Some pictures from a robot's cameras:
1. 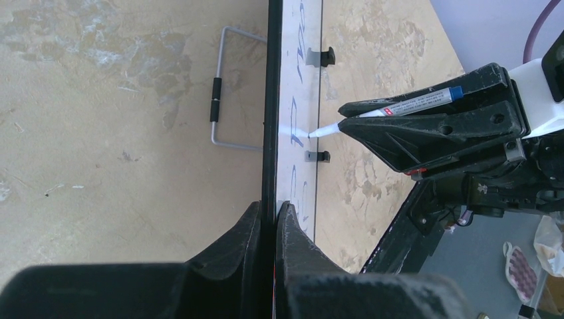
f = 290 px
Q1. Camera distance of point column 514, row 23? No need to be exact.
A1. About 21 inches.

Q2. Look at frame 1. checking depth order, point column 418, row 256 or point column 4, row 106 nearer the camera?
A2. Point column 4, row 106.

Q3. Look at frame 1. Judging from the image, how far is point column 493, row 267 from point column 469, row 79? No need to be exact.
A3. About 25 inches.

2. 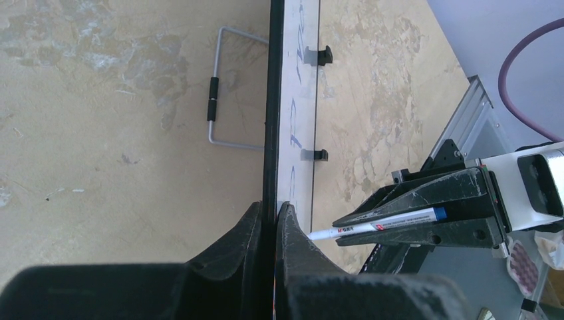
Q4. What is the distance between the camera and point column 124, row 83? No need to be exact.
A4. About 12 inches.

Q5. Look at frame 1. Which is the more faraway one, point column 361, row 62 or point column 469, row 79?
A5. Point column 361, row 62.

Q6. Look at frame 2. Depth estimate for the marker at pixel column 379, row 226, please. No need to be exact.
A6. About 10 inches.

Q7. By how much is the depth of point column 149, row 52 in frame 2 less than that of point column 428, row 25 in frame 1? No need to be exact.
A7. 10 inches.

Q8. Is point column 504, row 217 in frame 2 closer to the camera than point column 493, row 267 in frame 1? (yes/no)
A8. Yes.

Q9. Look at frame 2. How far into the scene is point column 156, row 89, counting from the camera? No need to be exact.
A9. About 13 inches.

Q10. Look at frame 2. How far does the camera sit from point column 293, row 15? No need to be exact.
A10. About 6 inches.

